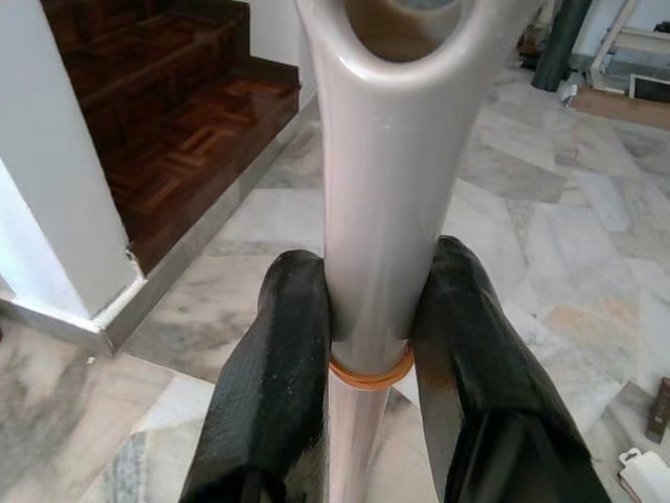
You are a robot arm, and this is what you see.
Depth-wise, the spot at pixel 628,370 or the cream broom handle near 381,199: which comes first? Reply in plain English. The cream broom handle near 381,199, by the look of it.
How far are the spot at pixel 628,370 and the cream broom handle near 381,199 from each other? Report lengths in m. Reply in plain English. My estimate is 1.135 m.
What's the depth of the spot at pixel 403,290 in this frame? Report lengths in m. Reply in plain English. It's about 0.080 m away.
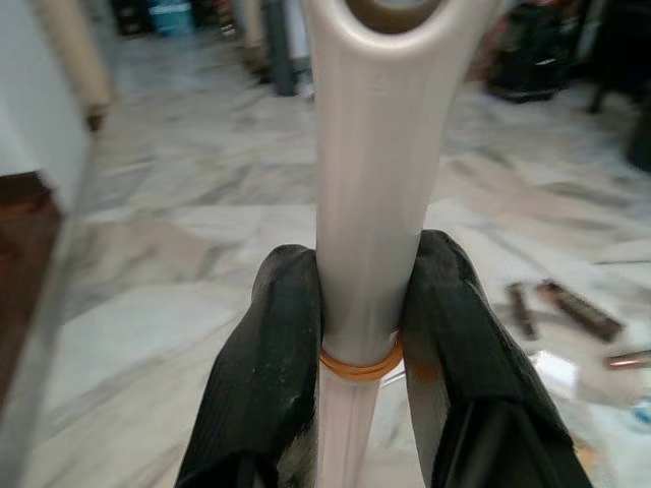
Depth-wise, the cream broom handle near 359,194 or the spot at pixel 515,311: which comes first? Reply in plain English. The cream broom handle near 359,194, by the look of it.
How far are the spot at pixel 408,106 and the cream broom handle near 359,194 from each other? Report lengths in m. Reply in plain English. My estimate is 0.017 m.
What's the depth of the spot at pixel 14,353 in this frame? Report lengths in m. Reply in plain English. It's about 0.851 m away.
